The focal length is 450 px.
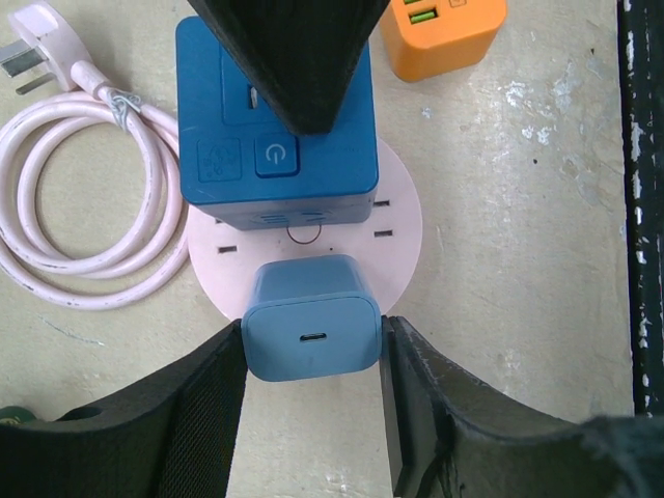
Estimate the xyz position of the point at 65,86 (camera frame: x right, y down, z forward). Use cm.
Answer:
(-13.0, -7.9, 22.1)

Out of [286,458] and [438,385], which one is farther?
[286,458]

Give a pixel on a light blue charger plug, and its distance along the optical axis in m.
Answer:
(313, 322), 0.133 m

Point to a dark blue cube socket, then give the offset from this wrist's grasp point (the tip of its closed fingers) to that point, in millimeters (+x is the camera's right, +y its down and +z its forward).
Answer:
(277, 135), offset (-12, -58, -19)

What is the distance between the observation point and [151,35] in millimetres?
230

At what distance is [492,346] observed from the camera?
0.688ft

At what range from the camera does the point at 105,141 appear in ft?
0.743

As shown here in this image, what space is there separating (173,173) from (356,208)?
0.112 m

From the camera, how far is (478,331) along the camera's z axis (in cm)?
21.0

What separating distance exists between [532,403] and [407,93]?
0.530 ft

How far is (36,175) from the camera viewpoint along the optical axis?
22.7 cm

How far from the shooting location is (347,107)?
130mm

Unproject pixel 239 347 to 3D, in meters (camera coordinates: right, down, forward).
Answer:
(-0.026, 0.028, 0.126)

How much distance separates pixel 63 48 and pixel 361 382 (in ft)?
0.682

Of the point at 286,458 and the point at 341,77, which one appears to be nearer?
the point at 341,77

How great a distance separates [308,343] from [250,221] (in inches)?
2.09

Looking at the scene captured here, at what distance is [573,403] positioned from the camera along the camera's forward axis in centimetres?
20.6

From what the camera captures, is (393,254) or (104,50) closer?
(393,254)

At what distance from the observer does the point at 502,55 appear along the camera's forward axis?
0.724ft

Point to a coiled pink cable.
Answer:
[76,197]
